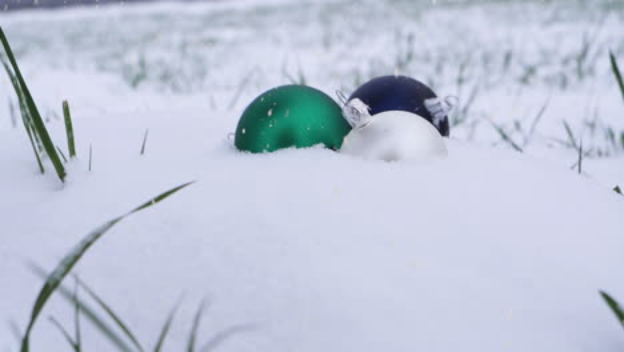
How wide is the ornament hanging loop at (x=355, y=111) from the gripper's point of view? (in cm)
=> 1.3 cm
